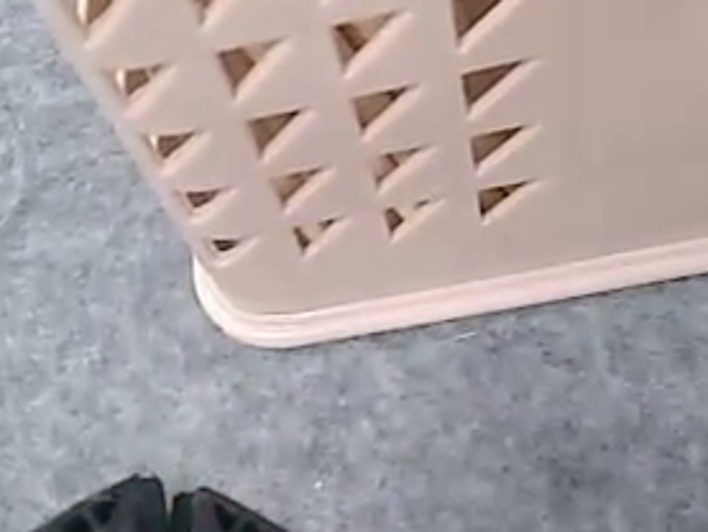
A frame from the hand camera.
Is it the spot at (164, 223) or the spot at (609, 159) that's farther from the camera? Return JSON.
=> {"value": "spot at (164, 223)"}
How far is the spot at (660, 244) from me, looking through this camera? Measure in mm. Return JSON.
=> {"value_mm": 213}
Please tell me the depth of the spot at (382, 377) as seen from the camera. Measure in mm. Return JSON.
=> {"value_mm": 219}
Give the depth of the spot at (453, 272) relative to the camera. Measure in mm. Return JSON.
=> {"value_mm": 214}
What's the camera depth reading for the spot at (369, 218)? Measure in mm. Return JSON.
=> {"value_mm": 195}
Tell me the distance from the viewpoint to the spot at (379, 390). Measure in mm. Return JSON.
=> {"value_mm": 217}
